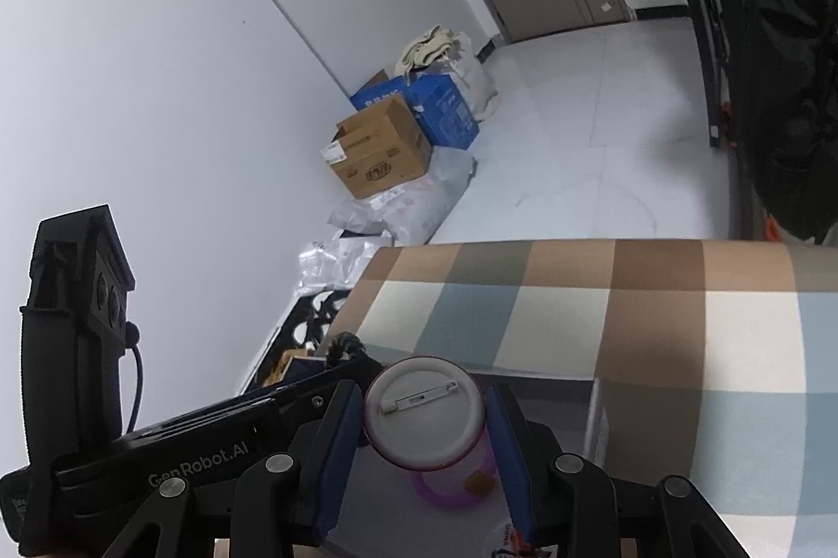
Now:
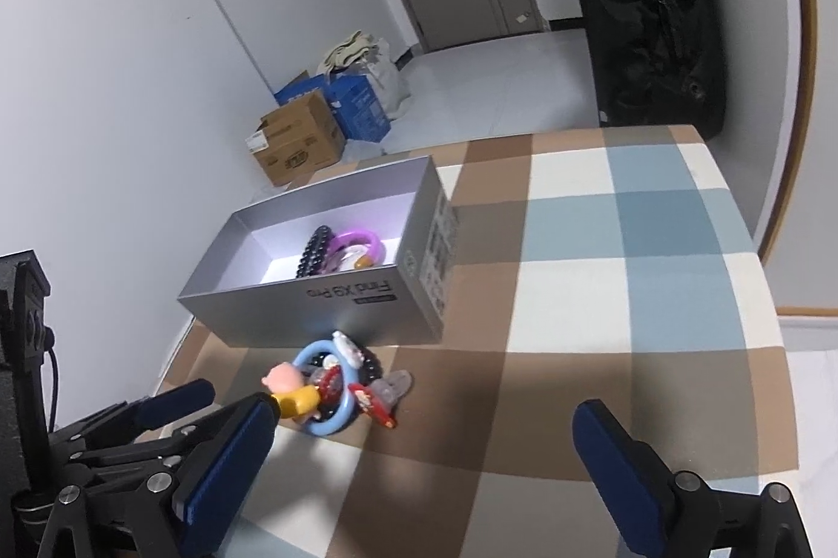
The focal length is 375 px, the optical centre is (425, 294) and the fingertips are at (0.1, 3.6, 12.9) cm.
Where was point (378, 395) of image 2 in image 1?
out of view
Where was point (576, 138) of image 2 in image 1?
[758, 264]
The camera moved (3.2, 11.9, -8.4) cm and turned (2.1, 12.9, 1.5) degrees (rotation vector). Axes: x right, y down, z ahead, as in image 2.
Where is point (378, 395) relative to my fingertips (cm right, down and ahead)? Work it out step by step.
Match in image 1: out of view, so can't triangulate
Depth ≈ 17.6 cm
Right of the camera ≈ -2.3 cm
Down from the camera ≈ 4.9 cm
Offset = (right, down, depth) - fingertips = (-2.3, 4.9, 17.6) - (0.1, 3.6, 12.9) = (-2.4, 1.3, 4.7) cm
Would closing now pinch that exact spot? no
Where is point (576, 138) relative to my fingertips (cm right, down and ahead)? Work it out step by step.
Match in image 1: (758, 264)
Lens distortion: too large to triangulate
Depth ≈ 28.5 cm
Right of the camera ≈ 13.0 cm
Down from the camera ≈ -13.5 cm
Offset = (right, down, depth) - fingertips = (13.0, -13.5, 28.5) - (0.1, 3.6, 12.9) = (12.9, -17.1, 15.6) cm
Would closing now pinch that exact spot? no
